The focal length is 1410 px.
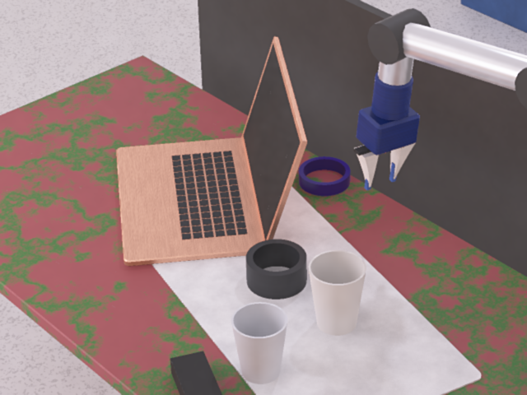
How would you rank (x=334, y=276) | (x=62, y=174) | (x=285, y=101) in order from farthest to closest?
(x=62, y=174) → (x=285, y=101) → (x=334, y=276)

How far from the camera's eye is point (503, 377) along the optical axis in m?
2.096

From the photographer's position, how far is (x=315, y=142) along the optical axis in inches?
112.99

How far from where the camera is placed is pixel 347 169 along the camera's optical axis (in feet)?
8.277

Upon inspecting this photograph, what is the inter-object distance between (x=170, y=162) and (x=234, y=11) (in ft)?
1.564

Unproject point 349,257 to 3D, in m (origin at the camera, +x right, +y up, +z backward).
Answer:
(0.133, -0.094, -2.174)

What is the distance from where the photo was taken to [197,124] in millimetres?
2704

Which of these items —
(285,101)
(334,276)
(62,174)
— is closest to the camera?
(334,276)

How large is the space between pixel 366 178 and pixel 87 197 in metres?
0.556

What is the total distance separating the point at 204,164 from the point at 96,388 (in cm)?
71.0

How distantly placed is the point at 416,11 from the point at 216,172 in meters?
0.604

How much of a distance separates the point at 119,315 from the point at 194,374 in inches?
8.68

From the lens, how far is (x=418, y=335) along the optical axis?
7.136 ft

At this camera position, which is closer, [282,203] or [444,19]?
[282,203]

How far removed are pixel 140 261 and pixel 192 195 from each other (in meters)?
0.201

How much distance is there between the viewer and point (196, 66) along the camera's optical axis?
13.728ft

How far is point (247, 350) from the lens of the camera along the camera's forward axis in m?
2.048

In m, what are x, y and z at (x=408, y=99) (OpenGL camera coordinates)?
(0.219, 0.149, -2.125)

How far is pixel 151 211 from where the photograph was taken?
2.442 metres

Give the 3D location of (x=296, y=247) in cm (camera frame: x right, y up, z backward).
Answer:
(5.3, -8.1, -228.9)

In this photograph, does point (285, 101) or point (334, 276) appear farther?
point (285, 101)

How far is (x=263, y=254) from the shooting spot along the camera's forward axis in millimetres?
2305

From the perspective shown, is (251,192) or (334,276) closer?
(334,276)
